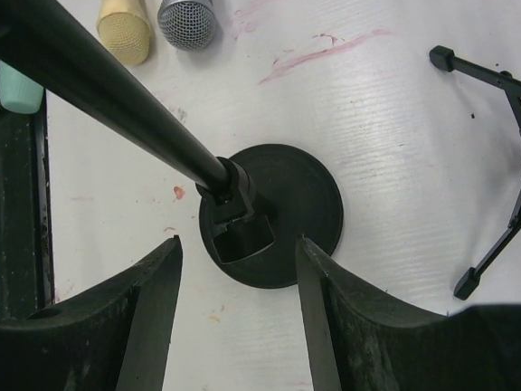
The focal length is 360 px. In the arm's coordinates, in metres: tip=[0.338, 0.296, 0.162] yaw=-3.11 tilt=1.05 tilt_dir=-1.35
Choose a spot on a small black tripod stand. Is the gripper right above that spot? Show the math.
Small black tripod stand: pixel (442, 57)
Where the gripper would land: (238, 247)
Gap right in the picture: about 0.110 m
Gap up in the picture: about 0.136 m
Picture right, in the arm's axes = (cos(yaw), sin(yaw)) = (cos(-3.11), sin(-3.11)) = (-1.000, -0.032)
Picture up, in the arm's axes = (-sin(yaw), cos(yaw)) = (0.032, -1.000)
Move = gap right * picture right + gap up * picture up = 0.110 * (-1.000, -0.032) + 0.136 * (0.032, -1.000) = (-0.106, -0.140) m
New position = tip + move = (0.338, 0.296) + (-0.106, -0.140) = (0.232, 0.156) m
Length of the move = sqrt((-0.106)^2 + (-0.140)^2) = 0.176 m
Lined up (within 0.02 m)? 0.176 >= 0.02, so no
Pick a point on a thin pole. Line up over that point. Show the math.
Thin pole: pixel (12, 19)
Where the gripper would land: (238, 247)
Gap right in the picture: about 0.009 m, ignoring height (the point only appears left of the landing spot because of the viewpoint)
Gap up in the picture: about 0.029 m
Picture right, in the arm's axes = (cos(yaw), sin(yaw)) = (cos(-3.11), sin(-3.11)) = (-1.000, -0.032)
Picture up, in the arm's axes = (-sin(yaw), cos(yaw)) = (0.032, -1.000)
Move = gap right * picture right + gap up * picture up = 0.009 * (-1.000, -0.032) + 0.029 * (0.032, -1.000) = (-0.008, -0.029) m
New position = tip + move = (0.338, 0.296) + (-0.008, -0.029) = (0.330, 0.267) m
Length of the move = sqrt((-0.008)^2 + (-0.029)^2) = 0.030 m
Lined up before the move (within 0.02 m)? 0.030 >= 0.02, so no
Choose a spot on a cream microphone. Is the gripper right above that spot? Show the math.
Cream microphone: pixel (122, 22)
Where the gripper would land: (238, 247)
Gap right in the picture: about -0.151 m
Gap up in the picture: about 0.208 m
Picture right, in the arm's axes = (cos(yaw), sin(yaw)) = (cos(-3.11), sin(-3.11)) = (-1.000, -0.032)
Picture up, in the arm's axes = (-sin(yaw), cos(yaw)) = (0.032, -1.000)
Move = gap right * picture right + gap up * picture up = -0.151 * (-1.000, -0.032) + 0.208 * (0.032, -1.000) = (0.158, -0.203) m
New position = tip + move = (0.338, 0.296) + (0.158, -0.203) = (0.496, 0.093) m
Length of the move = sqrt(0.158^2 + (-0.203)^2) = 0.257 m
Lined up (within 0.02 m)? 0.257 >= 0.02, so no
